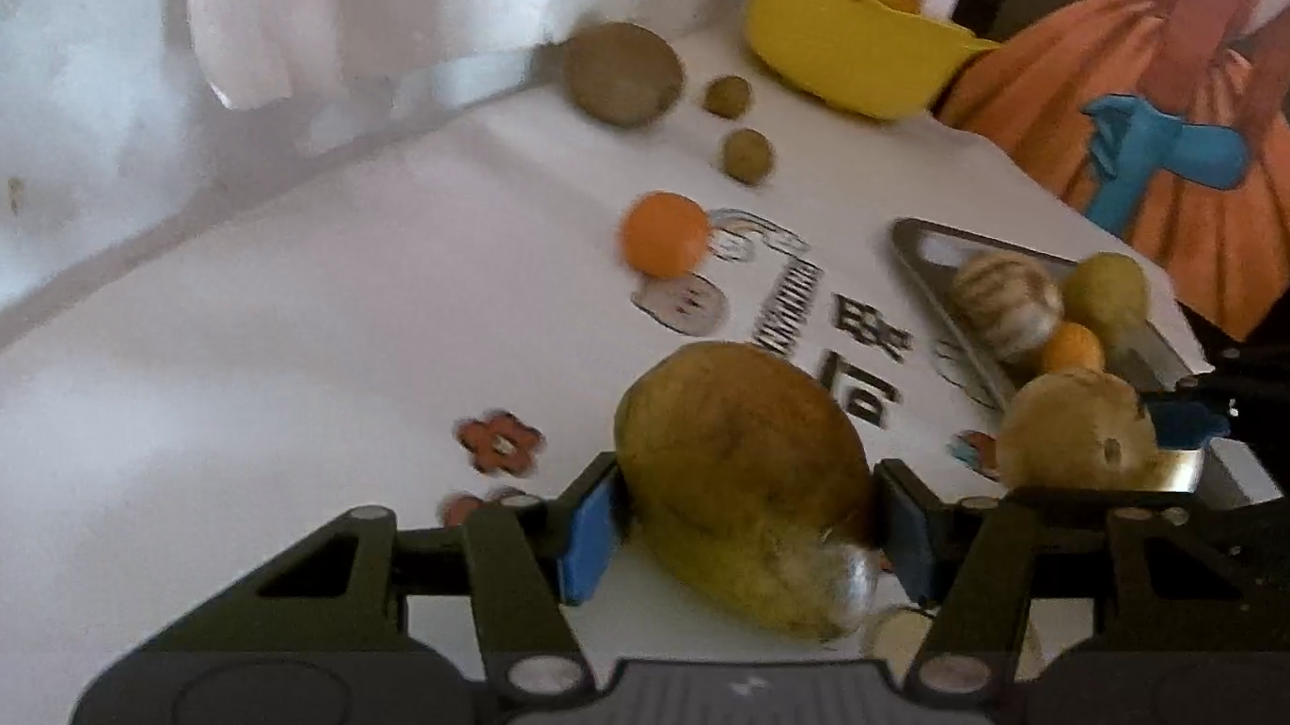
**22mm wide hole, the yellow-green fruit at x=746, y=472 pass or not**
no

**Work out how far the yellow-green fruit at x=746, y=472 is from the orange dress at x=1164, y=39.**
881mm

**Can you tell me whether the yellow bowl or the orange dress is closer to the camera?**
the yellow bowl

